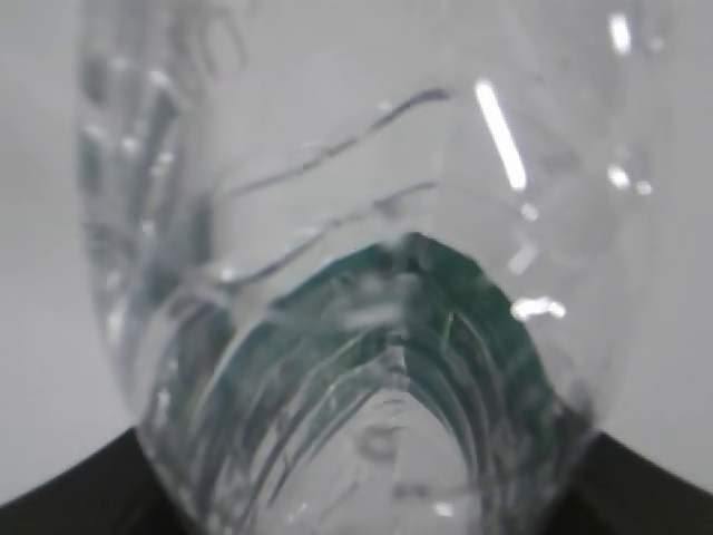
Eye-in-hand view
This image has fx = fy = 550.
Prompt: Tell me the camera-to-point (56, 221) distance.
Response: Its depth is about 29.0 centimeters.

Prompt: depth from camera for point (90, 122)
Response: 28.3 centimeters.

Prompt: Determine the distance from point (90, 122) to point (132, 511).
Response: Straight line: 26.4 centimeters.

